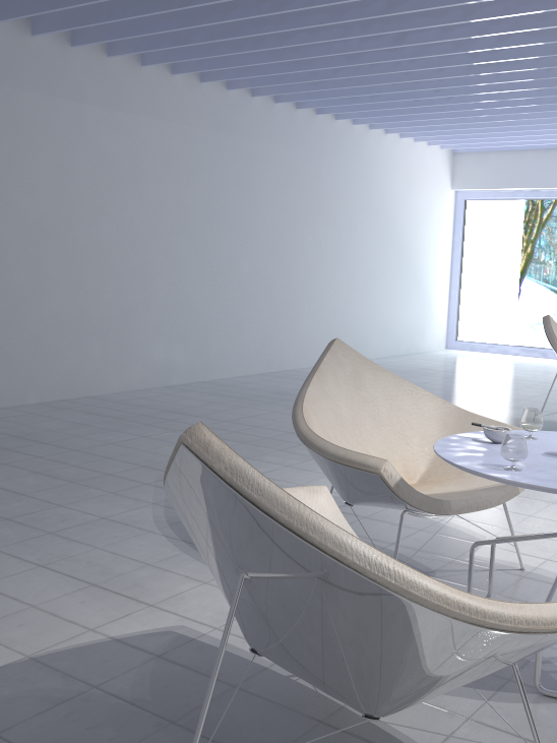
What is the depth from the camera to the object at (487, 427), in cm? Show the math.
Edges: (471, 424), (508, 430)
Physical size across the view ≈ 11.0 cm
Size in the image = √((508 − 471)² + (430 − 424)²) = 37 px
Focal length ≈ 900 px
Distance = focal length × physical size ÷ size in the image = 900 × 11.0 ÷ 37 = 267.6 cm
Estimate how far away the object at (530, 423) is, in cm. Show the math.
Edges: (531, 407), (531, 438)
Physical size across the view ≈ 9.3 cm
Size in the image = 438 − 407 = 31 px
Distance = focal length × physical size ÷ size in the image = 900 × 9.3 ÷ 31 = 270.0 cm
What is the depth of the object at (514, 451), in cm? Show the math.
Edges: (514, 432), (514, 470)
Physical size across the view ≈ 9.6 cm
Size in the image = 470 − 432 = 38 px
Distance = focal length × physical size ÷ size in the image = 900 × 9.6 ÷ 38 = 227.4 cm
